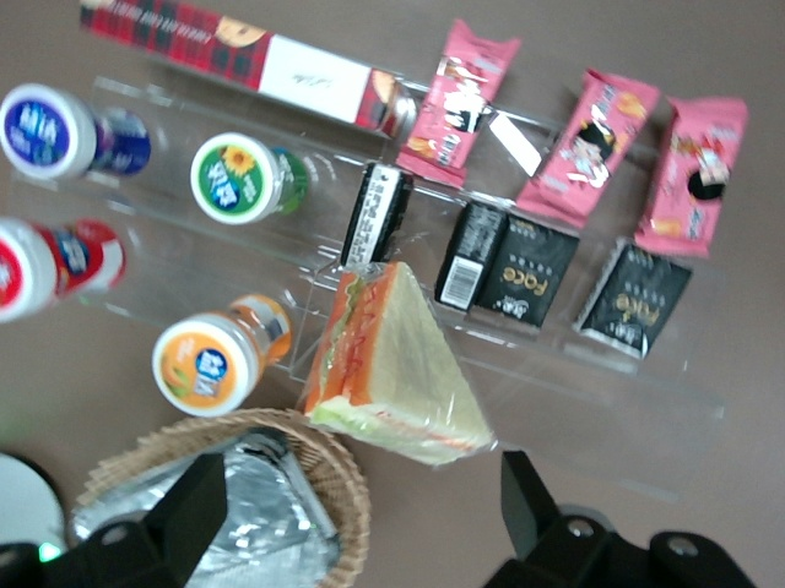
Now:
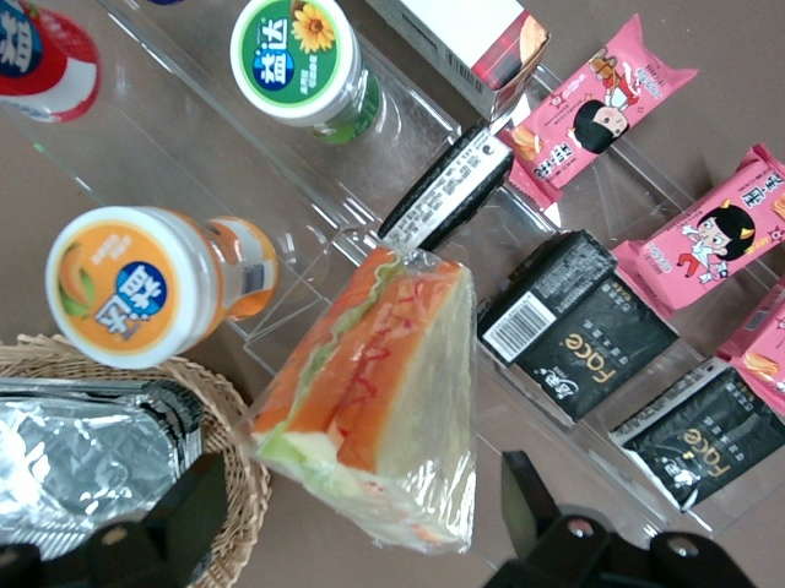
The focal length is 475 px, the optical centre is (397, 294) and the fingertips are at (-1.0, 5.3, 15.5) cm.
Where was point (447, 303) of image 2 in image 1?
[393, 292]
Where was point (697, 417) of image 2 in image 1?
[619, 287]
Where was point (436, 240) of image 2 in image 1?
[381, 250]
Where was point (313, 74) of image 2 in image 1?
[251, 187]
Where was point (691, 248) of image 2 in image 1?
[574, 166]
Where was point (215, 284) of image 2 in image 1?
[250, 343]
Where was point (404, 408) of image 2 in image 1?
[381, 364]
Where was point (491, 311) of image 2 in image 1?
[439, 280]
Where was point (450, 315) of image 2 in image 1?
[399, 298]
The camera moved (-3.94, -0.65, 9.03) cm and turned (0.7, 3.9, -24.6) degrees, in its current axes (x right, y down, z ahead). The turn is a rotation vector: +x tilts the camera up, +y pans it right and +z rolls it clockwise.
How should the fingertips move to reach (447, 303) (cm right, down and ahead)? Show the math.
Same point in image 1: (393, 292)
Lens distortion: small
With the camera's turn undone = (393, 292) rotated by (-0.7, -3.9, 24.6) degrees = (362, 289)
Parallax in x = 362 - 447 = -85 px
Pixels from centre = 362 - 397 = -35 px
Depth = (focal length * move right - pixels from centre * move ahead) / parallax = (475 * (-3.94) - (-35) * 9.03) / (-85) = (-1871.5 - (-316.05)) / (-85) = -1555.45 / (-85) = 18.3 cm
Right of the camera = (x - centre x) * depth / focal length = (447 - 397) * 18.3 / 475 = 1.9 cm
Down from the camera = (y - centre y) * depth / focal length = (303 - 294) * 18.3 / 475 = 0.3 cm
From the fingertips = (right, down, depth) - fingertips = (1.9, 0.3, 18.3) - (-1.0, 5.3, 15.5) = (2.9, -5.0, 2.8) cm
Would the fingertips close on that exact spot? no
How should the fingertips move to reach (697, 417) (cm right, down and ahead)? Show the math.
Same point in image 1: (619, 287)
Lens distortion: small
With the camera's turn undone = (619, 287) rotated by (-0.7, -3.9, 24.6) degrees = (564, 377)
Parallax in x = 564 - 697 = -133 px
Pixels from centre = 564 - 397 = 167 px
Depth = (focal length * move right - pixels from centre * move ahead) / parallax = (475 * (-3.94) - 167 * 9.03) / (-133) = (-1871.5 - 1508.01) / (-133) = -3379.51 / (-133) = 25.4 cm
Right of the camera ≈ 16.2 cm
Down from the camera ≈ 6.7 cm
From the fingertips = (right, down, depth) - fingertips = (16.2, 6.7, 25.4) - (-1.0, 5.3, 15.5) = (17.2, 1.4, 9.9) cm
Would the fingertips close on that exact spot? no
